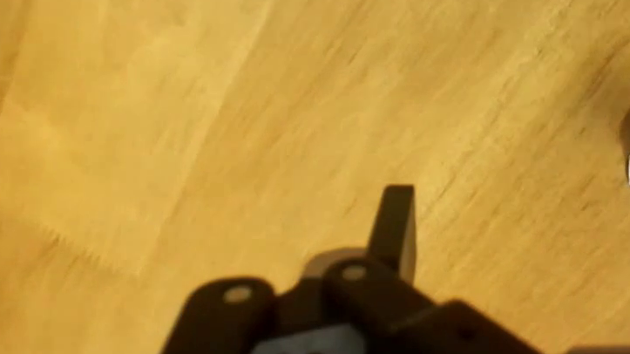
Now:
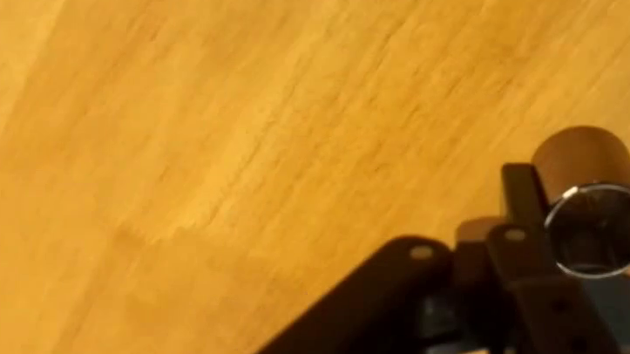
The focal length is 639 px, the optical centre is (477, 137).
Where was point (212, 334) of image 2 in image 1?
out of view
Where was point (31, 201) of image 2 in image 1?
[220, 228]
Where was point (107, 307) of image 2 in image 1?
hidden
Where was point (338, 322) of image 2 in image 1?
on the gripper
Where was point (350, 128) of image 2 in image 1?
[556, 161]
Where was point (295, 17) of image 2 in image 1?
[505, 36]
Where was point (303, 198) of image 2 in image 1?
[497, 235]
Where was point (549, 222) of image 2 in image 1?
moved
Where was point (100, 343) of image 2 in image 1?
out of view
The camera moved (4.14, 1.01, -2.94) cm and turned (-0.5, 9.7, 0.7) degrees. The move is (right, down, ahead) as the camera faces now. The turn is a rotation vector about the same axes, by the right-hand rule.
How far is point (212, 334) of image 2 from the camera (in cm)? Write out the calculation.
Match in image 1: out of view, so can't triangulate
Depth by eye ≈ 31.3 cm
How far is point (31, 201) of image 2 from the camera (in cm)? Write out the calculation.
Match in image 1: (220, 228)
Lens distortion: small
Without the rotation = (220, 228) rotated by (0.5, -9.7, -0.7) degrees = (85, 234)
Parallax in x = 85 - 31 = 54 px
Pixels from centre = 85 - 477 = -392 px
Depth = (focal length × move right - pixels from centre × move ahead) / parallax = (639 × 4.14 - (-392) × (-2.94)) / 54 = (2645.46 - 1152.48) / 54 = 1492.98 / 54 = 27.6 cm
